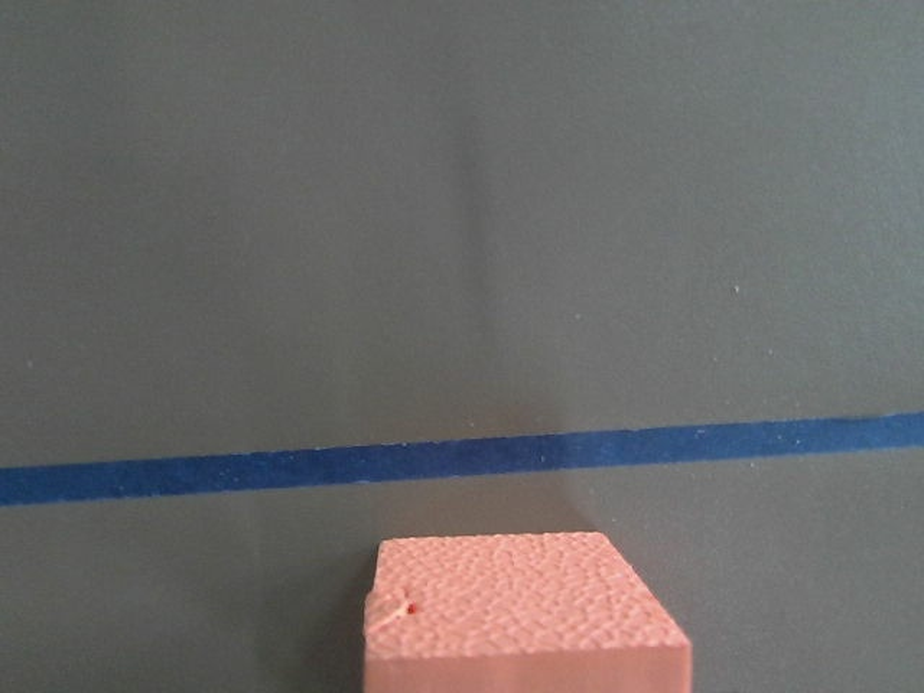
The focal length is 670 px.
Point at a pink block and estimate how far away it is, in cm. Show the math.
Position in the image: (501, 612)
Opposite edges: (365, 612), (666, 612)
Span in the image = 666 - 365 = 301 px
Physical span: about 5.9 cm
Distance = focal length * physical span / span in the image = 670 * 5.9 / 301 = 13.1 cm
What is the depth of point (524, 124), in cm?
17.2
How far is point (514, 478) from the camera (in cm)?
17.6
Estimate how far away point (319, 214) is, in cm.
17.0
